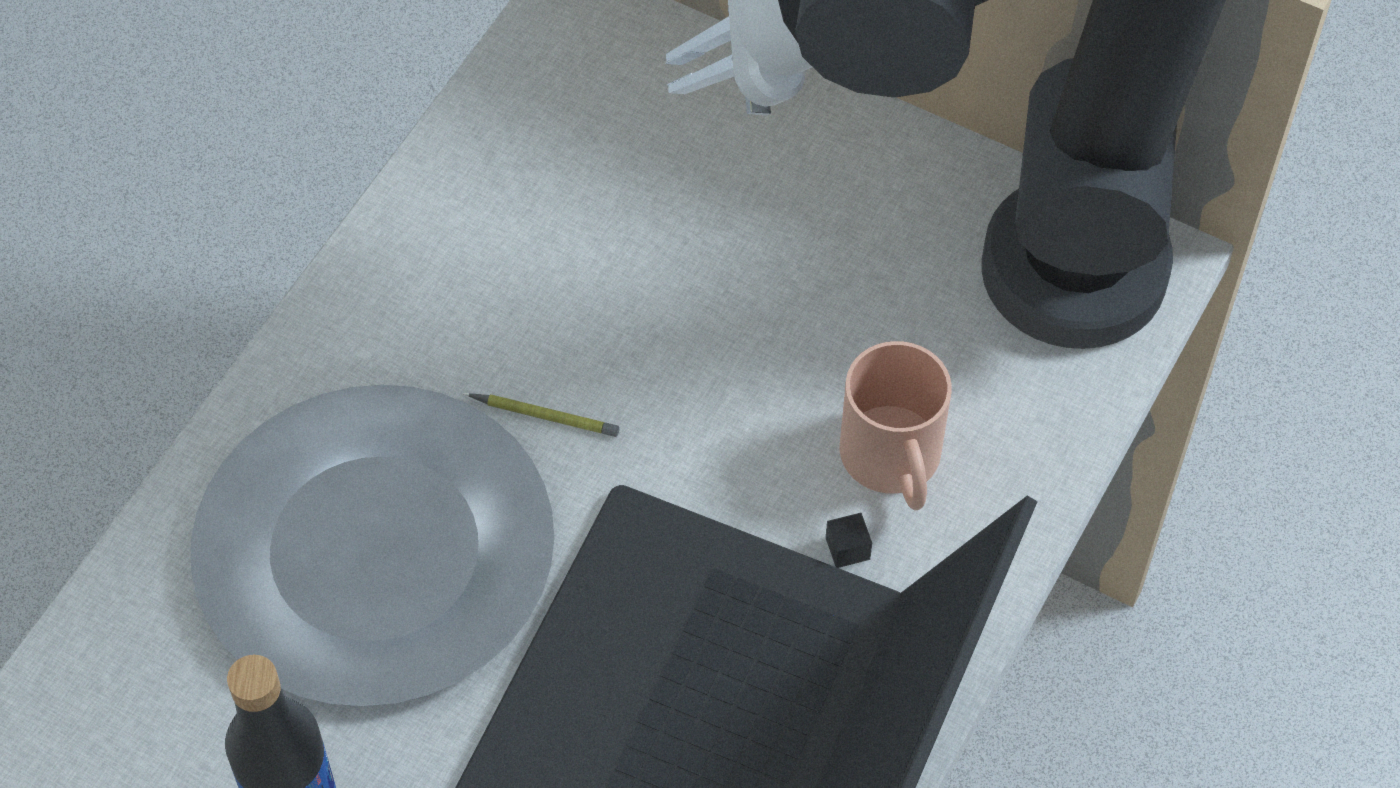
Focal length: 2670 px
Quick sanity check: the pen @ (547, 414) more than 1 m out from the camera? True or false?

true

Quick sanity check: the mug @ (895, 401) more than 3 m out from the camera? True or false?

false

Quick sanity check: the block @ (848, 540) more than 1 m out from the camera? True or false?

true

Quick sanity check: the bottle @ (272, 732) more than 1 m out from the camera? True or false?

true

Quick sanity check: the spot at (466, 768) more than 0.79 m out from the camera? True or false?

true

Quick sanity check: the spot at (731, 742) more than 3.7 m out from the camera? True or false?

false

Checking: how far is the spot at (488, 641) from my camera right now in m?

approx. 1.86 m

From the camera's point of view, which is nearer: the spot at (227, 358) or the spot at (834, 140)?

the spot at (834, 140)

